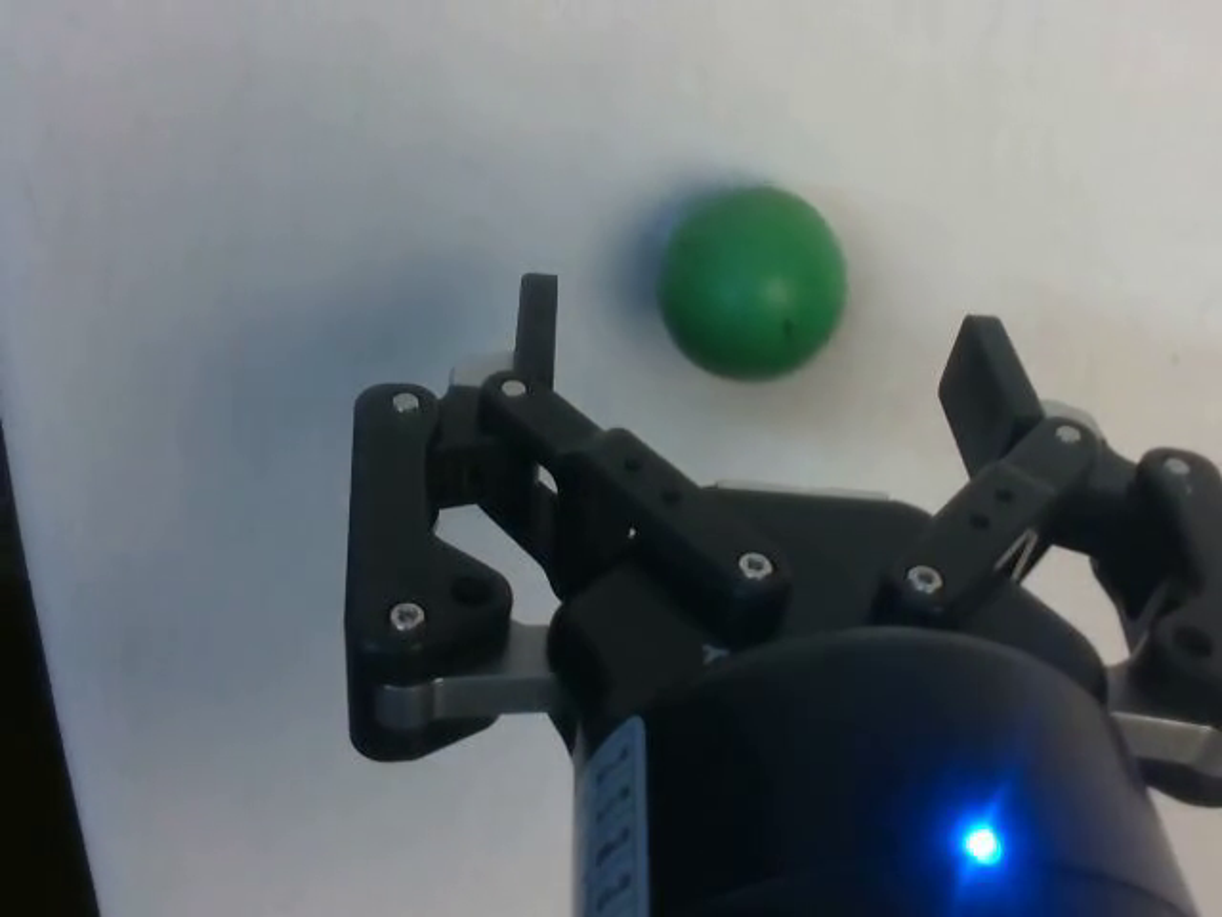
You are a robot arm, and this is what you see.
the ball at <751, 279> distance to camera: 247 mm
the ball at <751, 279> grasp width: 42 mm
